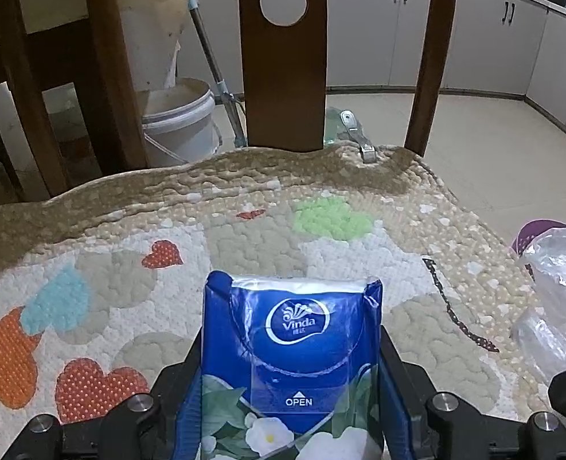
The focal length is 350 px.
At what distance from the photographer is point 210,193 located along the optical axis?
410mm

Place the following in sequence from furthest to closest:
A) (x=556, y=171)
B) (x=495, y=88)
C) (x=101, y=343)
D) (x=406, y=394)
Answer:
1. (x=495, y=88)
2. (x=556, y=171)
3. (x=101, y=343)
4. (x=406, y=394)

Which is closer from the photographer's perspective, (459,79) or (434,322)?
(434,322)

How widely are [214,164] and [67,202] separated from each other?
0.177 m

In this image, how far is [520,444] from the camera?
5.7cm

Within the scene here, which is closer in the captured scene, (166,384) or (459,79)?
(166,384)

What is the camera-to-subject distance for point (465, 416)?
66mm

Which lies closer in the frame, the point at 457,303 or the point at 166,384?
the point at 166,384

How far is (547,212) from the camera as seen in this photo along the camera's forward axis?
3.537 feet

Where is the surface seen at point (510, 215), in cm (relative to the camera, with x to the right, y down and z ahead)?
(79.6, -5.8, 105.6)

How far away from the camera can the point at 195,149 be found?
0.935m

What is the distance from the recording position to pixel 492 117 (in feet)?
5.416

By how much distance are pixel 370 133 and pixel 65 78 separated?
1.265 m

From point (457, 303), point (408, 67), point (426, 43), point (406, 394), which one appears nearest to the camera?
point (406, 394)

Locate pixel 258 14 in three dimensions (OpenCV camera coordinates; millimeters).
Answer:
(-27, -220, 312)

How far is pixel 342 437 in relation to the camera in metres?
0.083

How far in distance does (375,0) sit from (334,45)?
0.309 meters

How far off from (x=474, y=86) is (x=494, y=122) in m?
0.355

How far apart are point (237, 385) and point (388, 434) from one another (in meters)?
0.043

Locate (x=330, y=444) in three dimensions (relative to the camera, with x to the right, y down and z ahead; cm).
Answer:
(1.2, 5.8, 8.2)

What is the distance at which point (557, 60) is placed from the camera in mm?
1511

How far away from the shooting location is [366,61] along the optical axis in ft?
5.205

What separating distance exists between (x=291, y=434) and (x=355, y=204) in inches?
13.65
